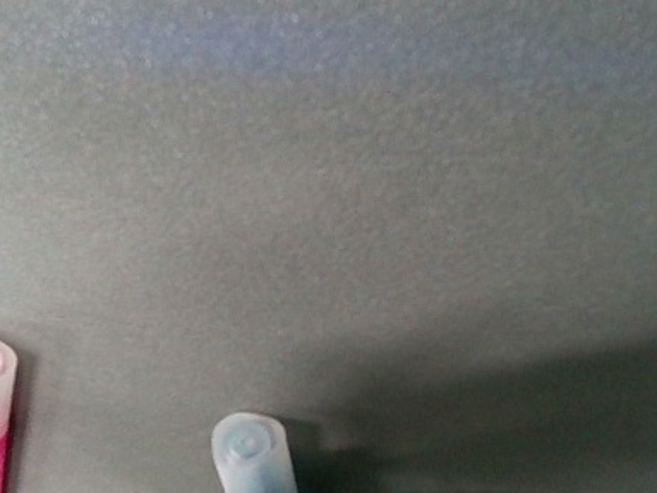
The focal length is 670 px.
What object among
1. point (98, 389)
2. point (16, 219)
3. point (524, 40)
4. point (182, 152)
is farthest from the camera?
point (98, 389)

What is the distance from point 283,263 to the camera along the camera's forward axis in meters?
0.104

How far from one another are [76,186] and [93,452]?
0.085m

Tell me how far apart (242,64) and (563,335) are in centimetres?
5.7

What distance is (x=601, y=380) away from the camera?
96 mm

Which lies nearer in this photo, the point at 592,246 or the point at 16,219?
the point at 592,246

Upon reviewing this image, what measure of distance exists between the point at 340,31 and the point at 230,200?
0.103 feet

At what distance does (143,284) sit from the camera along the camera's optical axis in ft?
0.389

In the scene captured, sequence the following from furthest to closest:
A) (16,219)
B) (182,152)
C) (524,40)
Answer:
(16,219) > (182,152) > (524,40)

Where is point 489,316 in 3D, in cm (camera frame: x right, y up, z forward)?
(2.3, -1.0, 9.6)

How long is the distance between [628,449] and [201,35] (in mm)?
87

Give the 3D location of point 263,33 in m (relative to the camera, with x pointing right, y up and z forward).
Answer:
(-0.008, 0.026, 0.083)

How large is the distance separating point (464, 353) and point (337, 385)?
0.084 feet

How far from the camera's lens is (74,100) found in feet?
0.325

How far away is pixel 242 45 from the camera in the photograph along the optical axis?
3.35 inches

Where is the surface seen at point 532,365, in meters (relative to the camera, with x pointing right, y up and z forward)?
(0.030, -0.018, 0.099)

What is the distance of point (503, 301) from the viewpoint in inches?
3.70

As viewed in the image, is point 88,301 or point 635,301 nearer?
point 635,301

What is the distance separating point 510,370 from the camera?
0.331 feet

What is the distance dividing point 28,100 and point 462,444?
0.091 metres

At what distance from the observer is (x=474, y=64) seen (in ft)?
0.252

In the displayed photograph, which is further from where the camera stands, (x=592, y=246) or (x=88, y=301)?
(x=88, y=301)

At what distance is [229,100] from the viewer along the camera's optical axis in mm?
90
